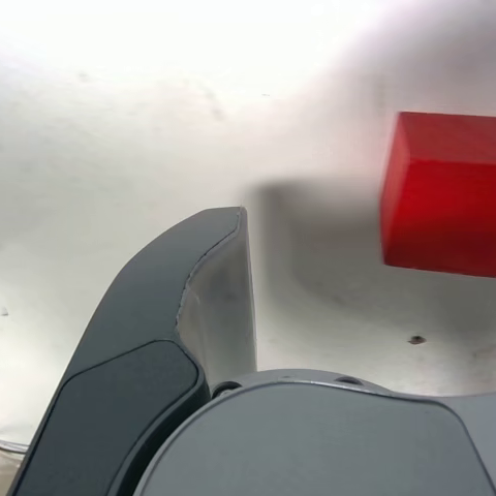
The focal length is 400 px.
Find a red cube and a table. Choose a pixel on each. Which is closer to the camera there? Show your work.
Red cube: pixel (461, 191), depth ≈ 11.8 cm
Table: pixel (69, 134), depth ≈ 17.9 cm
Compare the depths: 11.8 < 17.9
Closer: red cube
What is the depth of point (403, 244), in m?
0.133
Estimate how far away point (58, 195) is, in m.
0.203
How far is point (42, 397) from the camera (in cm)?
34.7
